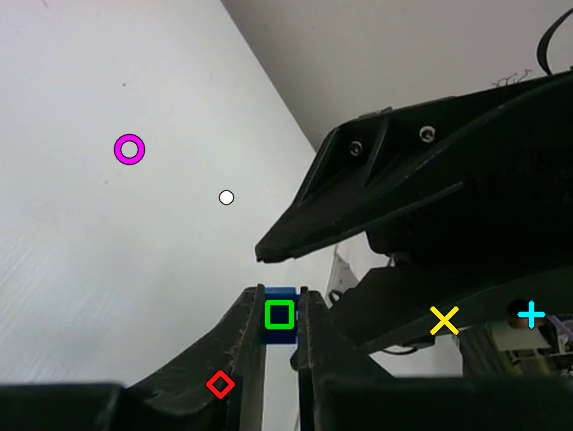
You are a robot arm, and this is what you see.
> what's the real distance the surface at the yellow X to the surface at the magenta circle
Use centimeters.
~37.1 cm
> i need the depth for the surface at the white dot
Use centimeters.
~57.0 cm
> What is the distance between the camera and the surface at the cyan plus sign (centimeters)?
~17.2 cm
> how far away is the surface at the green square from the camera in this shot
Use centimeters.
~14.2 cm
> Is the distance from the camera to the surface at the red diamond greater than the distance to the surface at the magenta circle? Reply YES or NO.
NO
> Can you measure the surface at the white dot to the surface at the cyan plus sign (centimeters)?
~43.1 cm
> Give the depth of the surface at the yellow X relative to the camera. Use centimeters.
~16.7 cm
